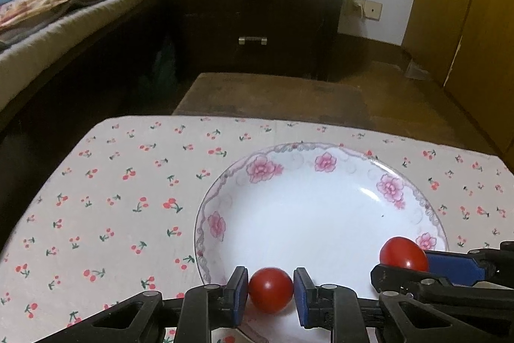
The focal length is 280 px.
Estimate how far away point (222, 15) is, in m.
0.737
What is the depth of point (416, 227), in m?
0.211
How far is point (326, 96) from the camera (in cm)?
40.1
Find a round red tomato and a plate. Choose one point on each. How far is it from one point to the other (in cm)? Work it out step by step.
Round red tomato: pixel (271, 289), depth ≈ 14.4 cm
Plate: pixel (349, 166), depth ≈ 24.9 cm
Offset in the image plane ≈ 10.8 cm
Depth offset = 24.9 - 14.4 = 10.5 cm
Distance = √(offset in the image plane² + depth offset²) = √(10.8² + 10.5²) = 15.1 cm
